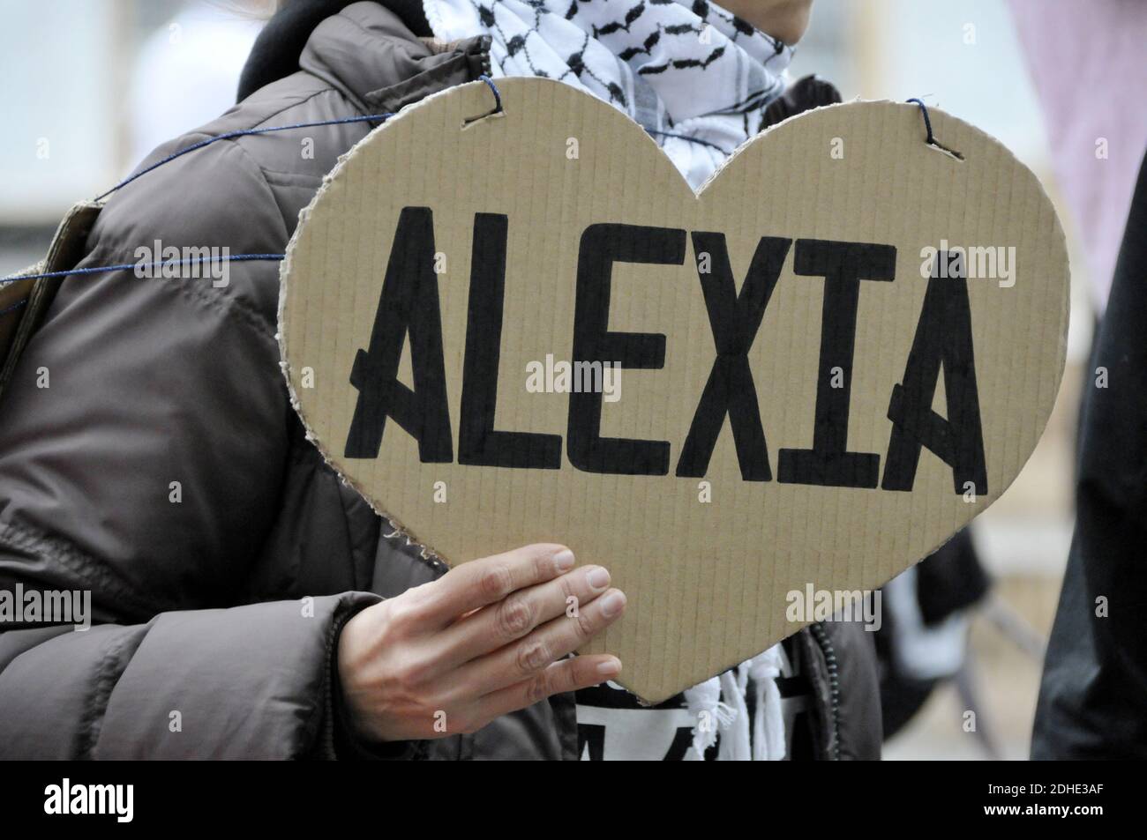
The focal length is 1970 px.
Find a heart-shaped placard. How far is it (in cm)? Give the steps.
Pixel: (715, 337)
Edges: (280, 325), (1060, 371)
Apparent span = sqrt((1060 - 280)^2 + (371 - 325)^2) = 781 px
Actual span: about 42.0 cm
Distance = focal length * actual span / apparent span = 1970 * 42.0 / 781 = 105.9 cm
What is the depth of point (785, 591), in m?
1.089
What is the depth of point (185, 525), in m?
1.093
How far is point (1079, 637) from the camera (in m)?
1.221
